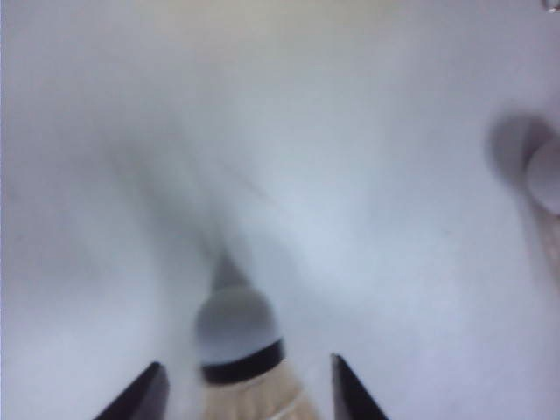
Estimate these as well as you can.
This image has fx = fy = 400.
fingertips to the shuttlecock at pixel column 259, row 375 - 2.4 centimetres
